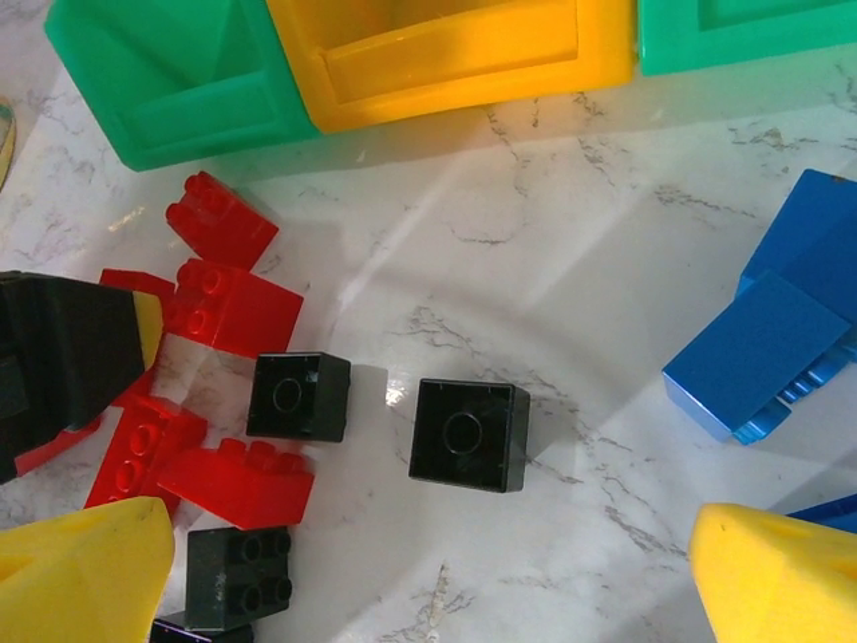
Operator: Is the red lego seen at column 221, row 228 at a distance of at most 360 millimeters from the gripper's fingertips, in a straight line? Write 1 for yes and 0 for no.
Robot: 1
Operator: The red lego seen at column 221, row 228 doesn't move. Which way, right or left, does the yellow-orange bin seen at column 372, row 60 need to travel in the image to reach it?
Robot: Left.
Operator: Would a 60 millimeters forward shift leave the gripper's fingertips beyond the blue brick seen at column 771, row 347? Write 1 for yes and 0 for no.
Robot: 1
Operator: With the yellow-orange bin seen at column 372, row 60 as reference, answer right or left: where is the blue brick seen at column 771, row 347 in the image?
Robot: Right.
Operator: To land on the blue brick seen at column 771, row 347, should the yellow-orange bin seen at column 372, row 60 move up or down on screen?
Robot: Down.
